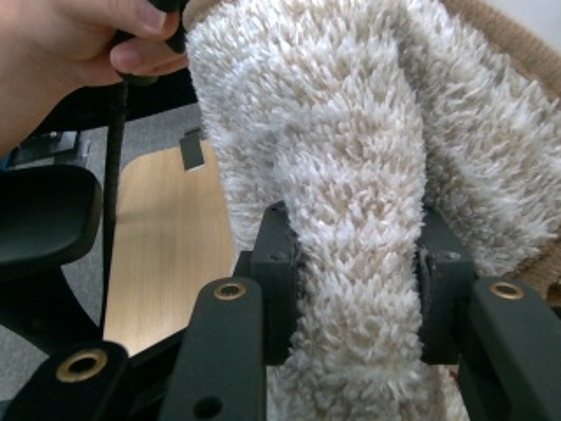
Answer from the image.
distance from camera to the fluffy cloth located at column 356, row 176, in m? ~0.08 m
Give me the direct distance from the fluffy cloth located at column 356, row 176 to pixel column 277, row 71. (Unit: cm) ~3 cm
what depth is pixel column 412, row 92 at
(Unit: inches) ~3 in
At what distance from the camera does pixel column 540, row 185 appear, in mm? ~85 mm
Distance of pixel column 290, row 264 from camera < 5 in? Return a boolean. true
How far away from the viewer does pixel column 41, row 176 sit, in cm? ~31 cm
